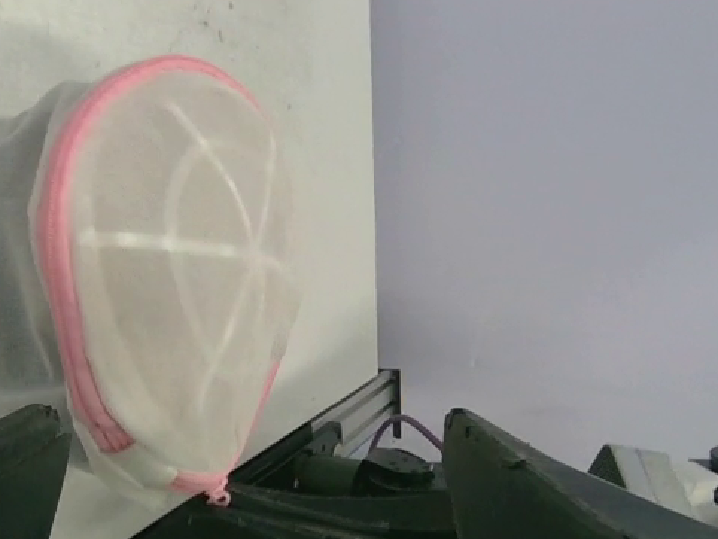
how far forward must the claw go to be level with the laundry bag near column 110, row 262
Around 54 millimetres
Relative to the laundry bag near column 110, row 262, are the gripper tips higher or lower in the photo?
Lower
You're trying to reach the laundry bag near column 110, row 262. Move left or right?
Left
